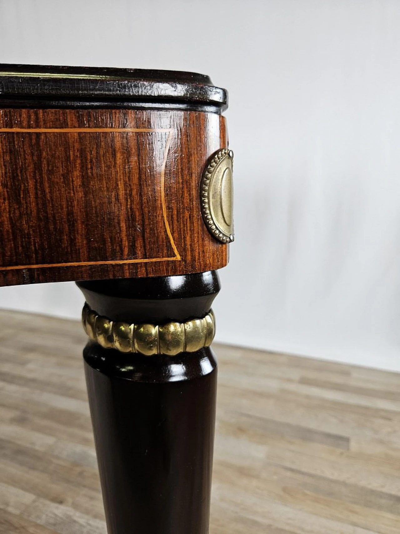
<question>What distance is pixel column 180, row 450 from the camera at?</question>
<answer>45 centimeters</answer>
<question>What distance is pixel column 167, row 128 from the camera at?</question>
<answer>38 centimeters</answer>
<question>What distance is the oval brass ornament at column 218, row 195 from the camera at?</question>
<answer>41 centimeters</answer>
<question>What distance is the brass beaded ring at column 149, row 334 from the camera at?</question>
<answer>42 centimeters</answer>
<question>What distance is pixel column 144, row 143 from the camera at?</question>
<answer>38 centimeters</answer>
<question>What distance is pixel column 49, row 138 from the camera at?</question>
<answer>37 centimeters</answer>
